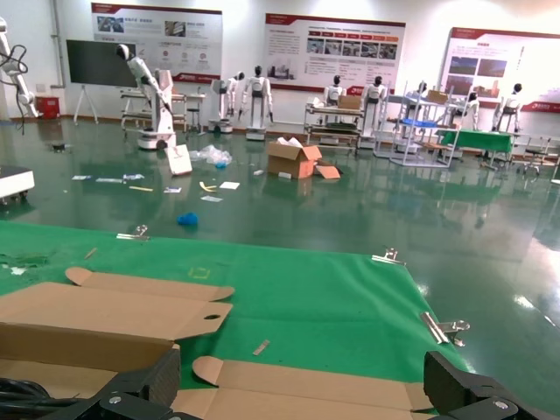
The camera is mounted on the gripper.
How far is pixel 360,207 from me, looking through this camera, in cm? ~359.1 cm
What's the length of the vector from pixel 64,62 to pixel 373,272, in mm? ~7507 mm
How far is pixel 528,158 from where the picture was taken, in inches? ~235.0 in
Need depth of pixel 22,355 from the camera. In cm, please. ~42.9 cm
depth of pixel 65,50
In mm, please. ~6175 mm
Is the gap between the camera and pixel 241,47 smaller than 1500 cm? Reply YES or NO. YES
